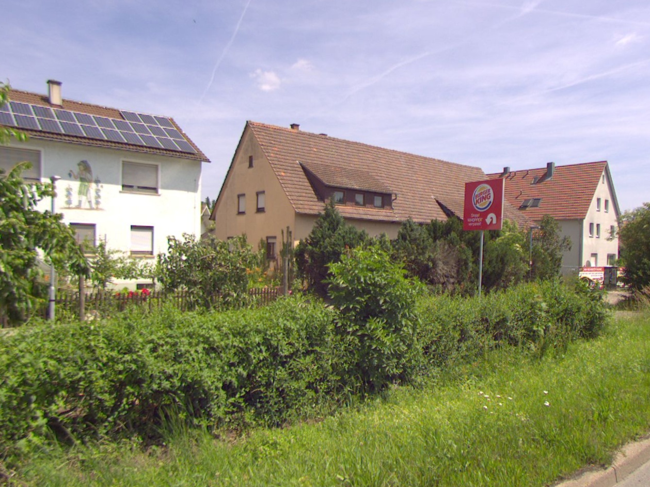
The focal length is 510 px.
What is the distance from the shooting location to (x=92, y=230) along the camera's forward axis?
2275cm

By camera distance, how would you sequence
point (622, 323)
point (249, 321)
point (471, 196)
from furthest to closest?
point (622, 323)
point (471, 196)
point (249, 321)

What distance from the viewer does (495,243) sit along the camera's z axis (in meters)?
29.2

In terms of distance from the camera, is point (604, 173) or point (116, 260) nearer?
point (116, 260)

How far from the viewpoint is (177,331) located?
516cm

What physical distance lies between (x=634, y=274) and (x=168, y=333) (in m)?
25.8

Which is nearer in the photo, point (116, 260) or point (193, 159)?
point (116, 260)

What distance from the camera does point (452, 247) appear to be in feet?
81.9

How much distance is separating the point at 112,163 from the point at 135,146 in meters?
1.25

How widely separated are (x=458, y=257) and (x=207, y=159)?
13015 mm

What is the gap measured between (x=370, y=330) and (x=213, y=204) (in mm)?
31431

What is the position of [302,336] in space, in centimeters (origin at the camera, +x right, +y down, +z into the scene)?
(-26, 106, 601)

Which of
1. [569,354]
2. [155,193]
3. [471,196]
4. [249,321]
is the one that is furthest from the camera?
[155,193]

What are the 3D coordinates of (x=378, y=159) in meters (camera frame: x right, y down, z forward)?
(4.03, -6.09, 38.52)

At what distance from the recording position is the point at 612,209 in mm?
52980

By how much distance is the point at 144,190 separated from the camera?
24194 millimetres

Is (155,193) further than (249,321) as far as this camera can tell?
Yes

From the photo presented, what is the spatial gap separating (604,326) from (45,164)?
69.3ft

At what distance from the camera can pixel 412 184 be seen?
38312 mm

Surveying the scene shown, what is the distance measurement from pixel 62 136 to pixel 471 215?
18.0 m

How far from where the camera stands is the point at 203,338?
5269mm

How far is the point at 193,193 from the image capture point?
83.5ft

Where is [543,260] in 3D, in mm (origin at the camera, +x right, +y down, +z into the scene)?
(12415, 960, 28681)
